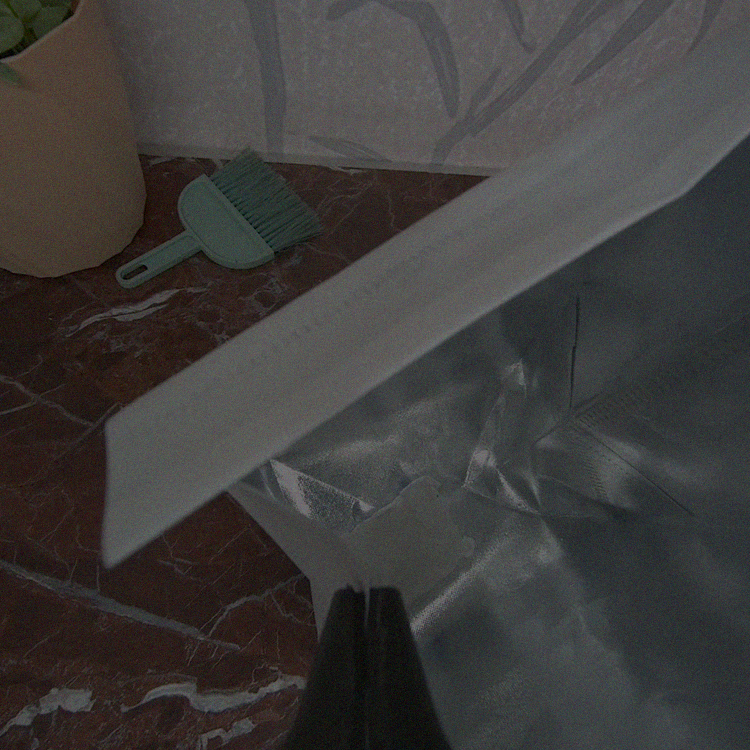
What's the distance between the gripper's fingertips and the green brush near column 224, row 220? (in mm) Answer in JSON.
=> {"estimate_mm": 415}
